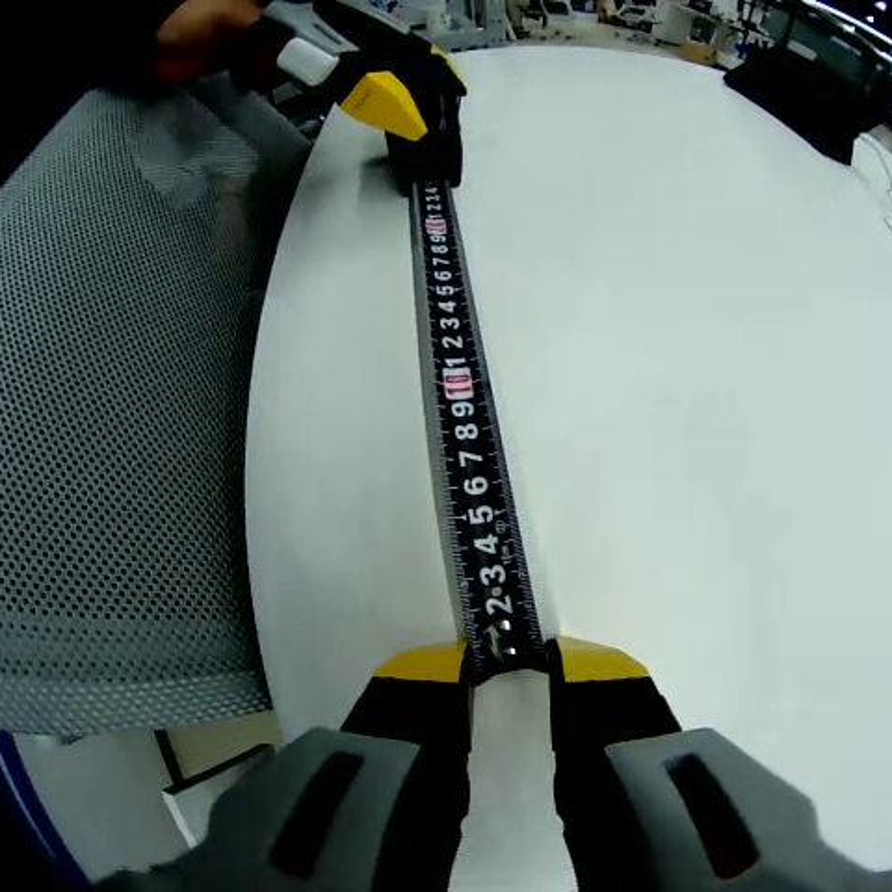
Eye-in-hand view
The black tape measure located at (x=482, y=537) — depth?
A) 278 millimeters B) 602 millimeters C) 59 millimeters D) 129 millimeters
D

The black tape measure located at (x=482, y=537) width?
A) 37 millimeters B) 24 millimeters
B

